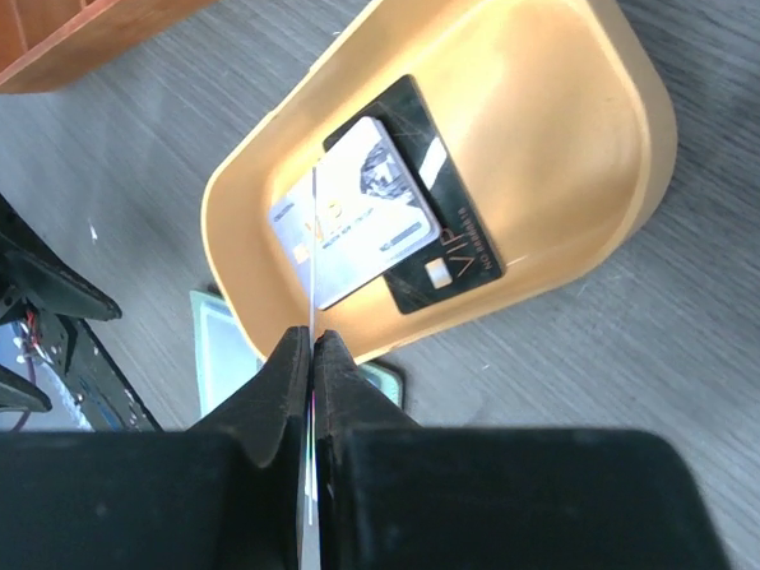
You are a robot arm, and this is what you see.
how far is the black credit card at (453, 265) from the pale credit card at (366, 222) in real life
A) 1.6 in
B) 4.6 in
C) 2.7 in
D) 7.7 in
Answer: A) 1.6 in
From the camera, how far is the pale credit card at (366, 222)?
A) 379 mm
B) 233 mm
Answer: B) 233 mm
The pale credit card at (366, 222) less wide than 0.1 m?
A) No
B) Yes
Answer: B) Yes
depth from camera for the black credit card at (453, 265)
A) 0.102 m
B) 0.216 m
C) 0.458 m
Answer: B) 0.216 m
